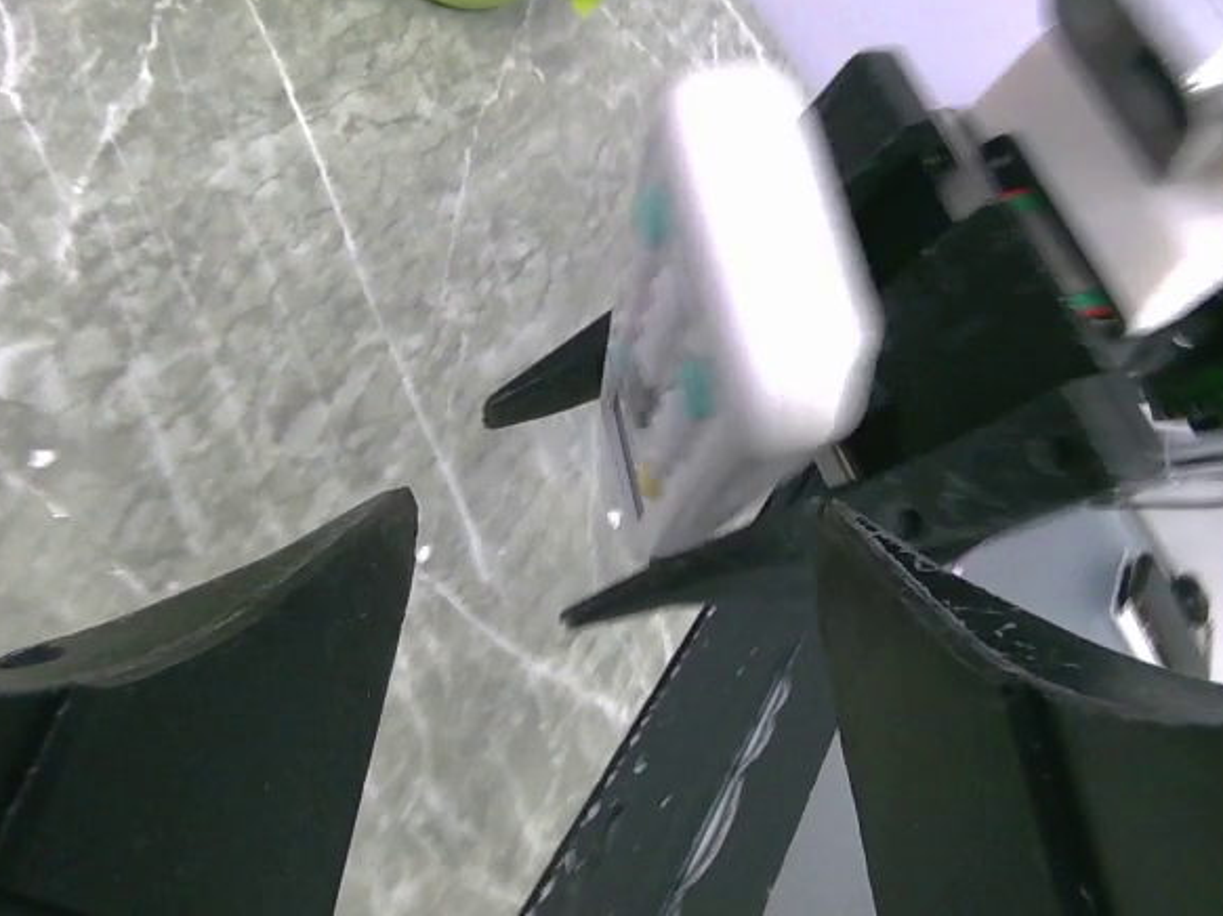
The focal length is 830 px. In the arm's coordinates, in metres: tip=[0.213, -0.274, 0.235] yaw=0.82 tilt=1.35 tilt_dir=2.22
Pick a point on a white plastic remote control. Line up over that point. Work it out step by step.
White plastic remote control: pixel (744, 339)
Spot straight below the gripper: (614, 514)
Offset right in the picture ≈ -0.018 m (measured parallel to the ground, though from here the point appears right of the landing spot)
Offset up in the picture ≈ 0.006 m
Picture right, in the arm's axes = (cos(yaw), sin(yaw)) = (cos(0.82), sin(0.82)) = (0.682, 0.731)
Picture up, in the arm's axes = (-sin(yaw), cos(yaw)) = (-0.731, 0.682)
Move = offset right × picture right + offset up × picture up = -0.018 × (0.682, 0.731) + 0.006 × (-0.731, 0.682) = (-0.017, -0.009) m
Target = tip + move = (0.213, -0.274) + (-0.017, -0.009) = (0.196, -0.283) m
Distance to move = √((-0.017)² + (-0.009)²) = 0.019 m
Already lined up (within 0.02 m)? 0.019 < 0.02, so yes
